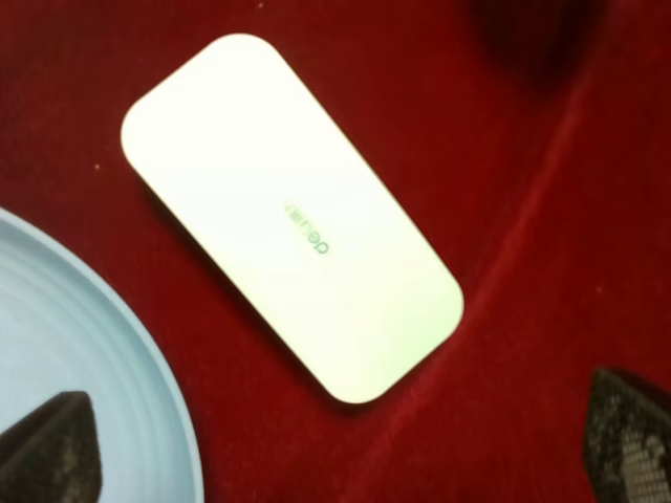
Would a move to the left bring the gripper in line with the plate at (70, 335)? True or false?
true
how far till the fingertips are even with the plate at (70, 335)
9.5 centimeters
